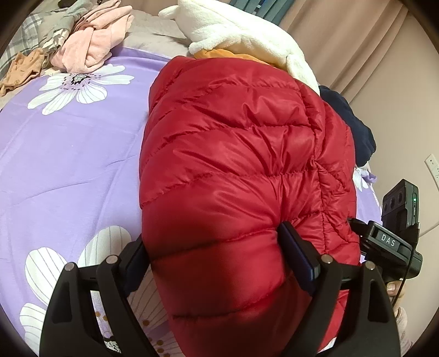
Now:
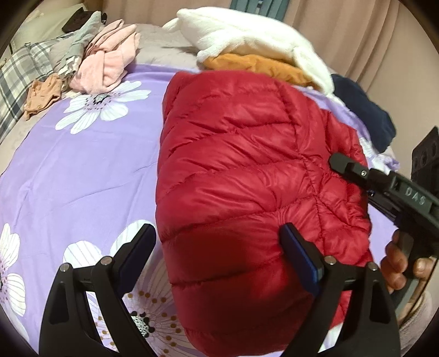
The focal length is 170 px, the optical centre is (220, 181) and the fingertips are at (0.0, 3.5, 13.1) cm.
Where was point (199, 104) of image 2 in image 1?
[209, 89]
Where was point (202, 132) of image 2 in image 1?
[214, 121]
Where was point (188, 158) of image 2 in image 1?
[194, 150]
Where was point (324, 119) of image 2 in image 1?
[342, 126]
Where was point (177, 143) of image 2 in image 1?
[177, 130]
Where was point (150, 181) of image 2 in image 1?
[126, 179]
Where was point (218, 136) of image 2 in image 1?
[233, 130]
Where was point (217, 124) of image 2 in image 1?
[233, 115]
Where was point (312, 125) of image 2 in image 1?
[329, 132]
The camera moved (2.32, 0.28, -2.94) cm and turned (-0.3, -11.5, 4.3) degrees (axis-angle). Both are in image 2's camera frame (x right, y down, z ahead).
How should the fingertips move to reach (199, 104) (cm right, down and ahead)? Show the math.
Same point in image 1: (209, 89)
Lens distortion: significant, but it mostly cancels in the depth
Without the rotation = (209, 89) rotated by (0.3, 11.5, -4.3) degrees = (236, 87)
Disparity in x = 236 - 199 = 37 px
Pixels from centre = 236 - 220 = 16 px
Depth = (focal length × move right - pixels from centre × move ahead) / disparity = (170 × 2.32 - 16 × (-2.94)) / 37 = (394.4 - (-47.04)) / 37 = 441.44 / 37 = 11.9 cm
Right of the camera ≈ -1.6 cm
Down from the camera ≈ -5.8 cm
From the fingertips = (right, down, depth) - fingertips = (-1.6, -5.8, 11.9) - (0.0, 3.5, 13.1) = (-1.6, -9.3, -1.2) cm
Would closing now pinch that exact spot? no
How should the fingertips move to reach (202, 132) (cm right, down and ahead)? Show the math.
Same point in image 1: (214, 121)
Lens distortion: small
Without the rotation = (214, 121) rotated by (0.3, 11.5, -4.3) degrees = (244, 119)
Disparity in x = 244 - 202 = 42 px
Pixels from centre = 244 - 220 = 24 px
Depth = (focal length × move right - pixels from centre × move ahead) / disparity = (170 × 2.32 - 24 × (-2.94)) / 42 = (394.4 - (-70.56)) / 42 = 464.96 / 42 = 11.1 cm
Right of the camera = (x - centre x) × depth / focal length = (202 - 220) × 11.1 / 170 = -1.2 cm
Down from the camera = (y - centre y) × depth / focal length = (132 - 181) × 11.1 / 170 = -3.2 cm
From the fingertips = (right, down, depth) - fingertips = (-1.2, -3.2, 11.1) - (0.0, 3.5, 13.1) = (-1.2, -6.7, -2.0) cm
Would closing now pinch that exact spot? no
